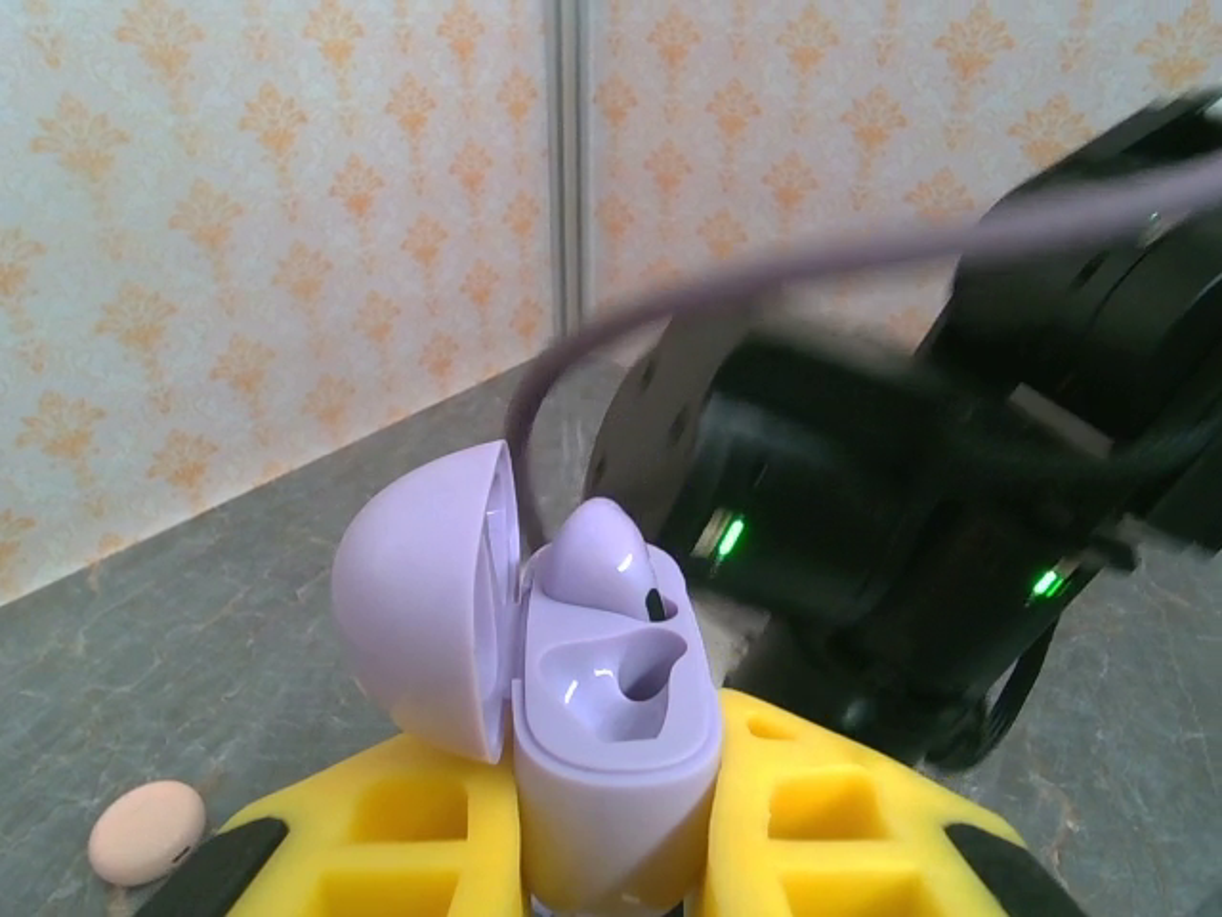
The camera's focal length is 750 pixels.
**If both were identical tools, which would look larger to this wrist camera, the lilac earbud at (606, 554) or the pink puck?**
the lilac earbud

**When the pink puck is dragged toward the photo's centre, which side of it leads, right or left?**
right

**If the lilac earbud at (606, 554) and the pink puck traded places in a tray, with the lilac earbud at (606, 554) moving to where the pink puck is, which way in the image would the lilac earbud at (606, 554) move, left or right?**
left

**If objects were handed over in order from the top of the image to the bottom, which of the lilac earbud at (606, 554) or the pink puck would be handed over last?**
the pink puck

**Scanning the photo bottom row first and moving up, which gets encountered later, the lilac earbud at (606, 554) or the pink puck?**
the lilac earbud

